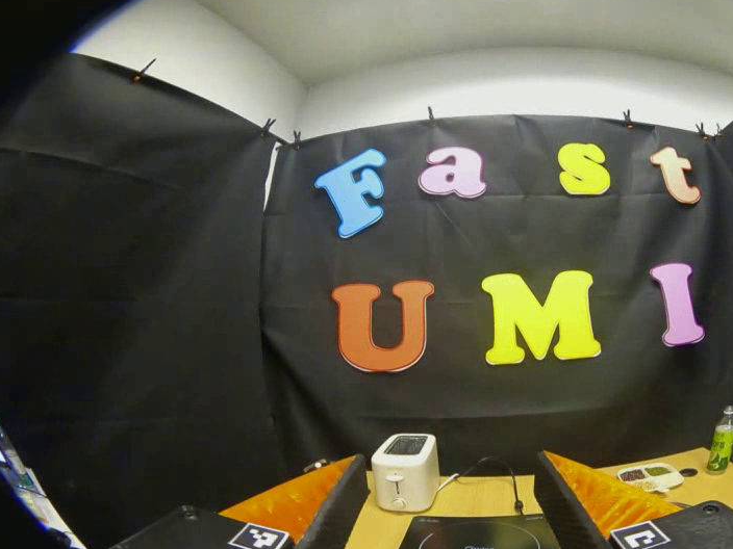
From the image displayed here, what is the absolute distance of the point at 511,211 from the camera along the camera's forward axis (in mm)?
980

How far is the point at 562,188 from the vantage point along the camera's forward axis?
94.9 centimetres

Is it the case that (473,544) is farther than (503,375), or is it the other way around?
(503,375)

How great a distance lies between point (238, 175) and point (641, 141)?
154.0 cm

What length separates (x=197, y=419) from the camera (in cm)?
72.9

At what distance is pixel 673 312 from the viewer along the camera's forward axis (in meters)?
0.663

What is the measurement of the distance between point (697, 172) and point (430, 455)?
4.853 feet

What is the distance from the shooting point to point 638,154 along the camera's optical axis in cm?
88.8

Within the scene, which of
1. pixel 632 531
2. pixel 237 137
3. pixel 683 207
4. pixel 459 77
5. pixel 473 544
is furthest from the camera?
pixel 459 77

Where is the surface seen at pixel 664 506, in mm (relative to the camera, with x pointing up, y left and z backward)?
(-85, -90, -47)

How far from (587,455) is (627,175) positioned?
3.618 ft

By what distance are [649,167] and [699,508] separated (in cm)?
135.4

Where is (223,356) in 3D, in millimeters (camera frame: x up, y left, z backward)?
(-242, 424, -869)

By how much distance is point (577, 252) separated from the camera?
2.832ft

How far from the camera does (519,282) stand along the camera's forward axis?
2.956ft

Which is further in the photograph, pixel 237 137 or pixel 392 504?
pixel 237 137

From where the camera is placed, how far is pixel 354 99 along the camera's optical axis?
204.9 centimetres

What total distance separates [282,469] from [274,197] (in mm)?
1070

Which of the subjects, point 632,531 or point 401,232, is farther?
point 401,232

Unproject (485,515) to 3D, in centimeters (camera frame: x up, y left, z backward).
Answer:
(-55.1, -20.4, -47.2)

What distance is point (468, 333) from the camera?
90.4 centimetres

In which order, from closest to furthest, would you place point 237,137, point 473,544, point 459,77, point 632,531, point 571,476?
point 632,531 → point 571,476 → point 473,544 → point 237,137 → point 459,77

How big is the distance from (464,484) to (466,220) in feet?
2.895
